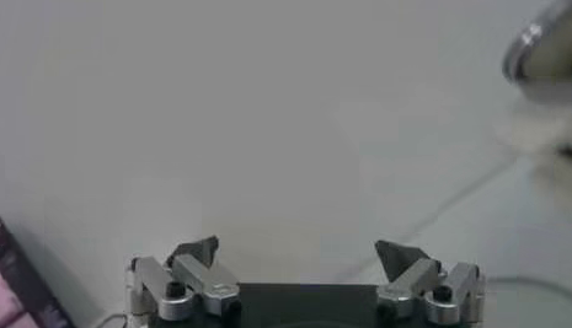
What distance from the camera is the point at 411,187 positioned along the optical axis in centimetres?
66.0

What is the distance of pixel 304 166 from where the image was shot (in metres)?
0.663

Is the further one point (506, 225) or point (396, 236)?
point (396, 236)

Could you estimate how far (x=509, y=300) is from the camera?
0.435m

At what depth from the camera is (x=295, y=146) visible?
2.155 feet

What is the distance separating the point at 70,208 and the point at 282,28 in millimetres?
479

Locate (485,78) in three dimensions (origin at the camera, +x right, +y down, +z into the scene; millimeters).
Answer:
(305, -132, 614)

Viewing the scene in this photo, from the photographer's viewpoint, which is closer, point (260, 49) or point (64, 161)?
point (260, 49)

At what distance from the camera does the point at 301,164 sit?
0.663m

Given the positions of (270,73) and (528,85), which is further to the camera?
(270,73)

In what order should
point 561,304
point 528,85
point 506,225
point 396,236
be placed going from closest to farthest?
point 528,85 < point 561,304 < point 506,225 < point 396,236

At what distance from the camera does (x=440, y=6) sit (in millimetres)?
592

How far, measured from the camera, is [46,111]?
67.1 cm

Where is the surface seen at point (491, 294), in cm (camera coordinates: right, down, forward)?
(23.0, 14.6, 45.9)

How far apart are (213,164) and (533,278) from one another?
0.468 m

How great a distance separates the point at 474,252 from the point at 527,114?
27.1 centimetres

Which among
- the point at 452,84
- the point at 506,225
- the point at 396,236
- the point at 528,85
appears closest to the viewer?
the point at 528,85

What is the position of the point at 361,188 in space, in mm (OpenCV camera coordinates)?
(122, 40, 666)

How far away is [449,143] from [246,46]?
0.355 meters

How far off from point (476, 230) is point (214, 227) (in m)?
0.409

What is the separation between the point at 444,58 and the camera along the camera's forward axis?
24.03 inches

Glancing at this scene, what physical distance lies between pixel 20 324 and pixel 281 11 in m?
0.703

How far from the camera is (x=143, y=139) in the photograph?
2.199 ft
